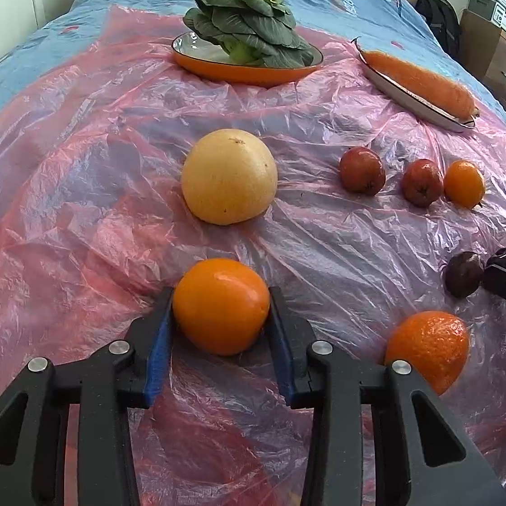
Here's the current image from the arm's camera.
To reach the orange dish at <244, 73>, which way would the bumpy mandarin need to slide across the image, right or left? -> Left
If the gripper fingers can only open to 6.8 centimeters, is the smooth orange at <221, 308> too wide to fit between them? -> No
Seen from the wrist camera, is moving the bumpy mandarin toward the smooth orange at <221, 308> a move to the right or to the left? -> Left
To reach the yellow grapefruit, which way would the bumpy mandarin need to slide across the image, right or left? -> Left
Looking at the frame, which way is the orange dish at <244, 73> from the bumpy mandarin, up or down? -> Up
